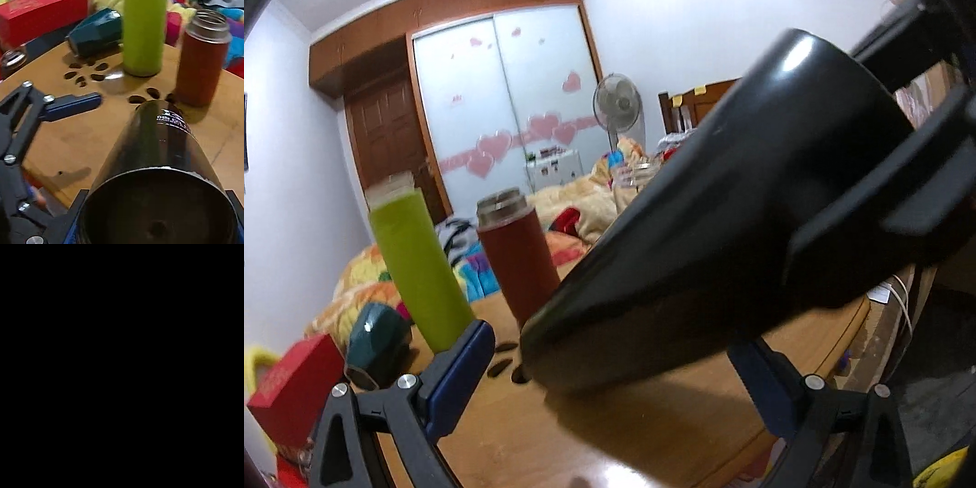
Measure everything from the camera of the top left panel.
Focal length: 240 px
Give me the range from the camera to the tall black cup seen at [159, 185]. Close to 0.102 meters.
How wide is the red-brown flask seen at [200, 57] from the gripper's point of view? 0.057 meters, roughly.
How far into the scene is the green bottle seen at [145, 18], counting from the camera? About 0.297 meters from the camera.
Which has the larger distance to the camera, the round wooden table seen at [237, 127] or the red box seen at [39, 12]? That would be the red box.
